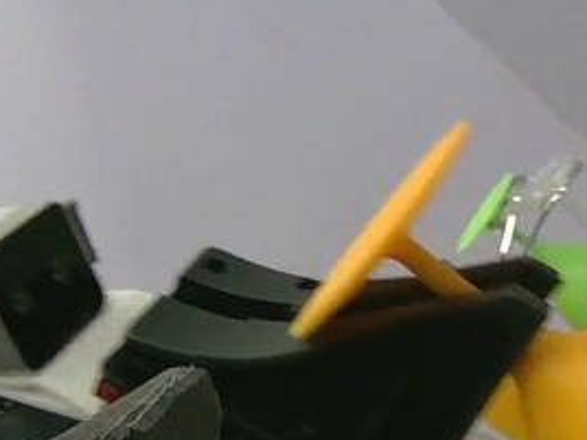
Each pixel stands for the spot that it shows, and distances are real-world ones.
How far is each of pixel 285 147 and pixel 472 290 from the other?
2.344 ft

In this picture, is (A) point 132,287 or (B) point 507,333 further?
(A) point 132,287

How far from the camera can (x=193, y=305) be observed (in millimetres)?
278

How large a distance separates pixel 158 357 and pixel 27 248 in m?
0.06

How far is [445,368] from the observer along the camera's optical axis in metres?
0.23

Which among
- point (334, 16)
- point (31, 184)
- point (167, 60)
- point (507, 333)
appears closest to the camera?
point (507, 333)

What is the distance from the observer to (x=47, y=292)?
0.912ft

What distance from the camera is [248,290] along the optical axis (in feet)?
0.90

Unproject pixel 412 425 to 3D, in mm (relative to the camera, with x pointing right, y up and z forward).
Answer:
(34, -59, 241)

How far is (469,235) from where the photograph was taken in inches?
25.99

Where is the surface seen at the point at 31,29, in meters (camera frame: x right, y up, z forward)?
(-0.245, 0.180, 0.889)

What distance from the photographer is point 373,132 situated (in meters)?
0.97

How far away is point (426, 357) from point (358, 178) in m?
0.73

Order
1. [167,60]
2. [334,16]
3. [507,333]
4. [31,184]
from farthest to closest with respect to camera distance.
[334,16] → [167,60] → [31,184] → [507,333]

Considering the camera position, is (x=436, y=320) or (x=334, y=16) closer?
(x=436, y=320)

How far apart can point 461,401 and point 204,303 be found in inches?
3.46

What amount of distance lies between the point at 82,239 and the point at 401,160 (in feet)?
2.32

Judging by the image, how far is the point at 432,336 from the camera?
0.23 meters

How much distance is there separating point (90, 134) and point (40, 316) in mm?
630

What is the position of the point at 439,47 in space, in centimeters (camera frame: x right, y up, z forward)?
(17.3, 20.4, 101.8)

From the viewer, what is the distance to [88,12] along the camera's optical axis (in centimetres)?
90.9

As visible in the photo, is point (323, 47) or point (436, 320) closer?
point (436, 320)

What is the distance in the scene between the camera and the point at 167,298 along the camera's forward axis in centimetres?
27.0
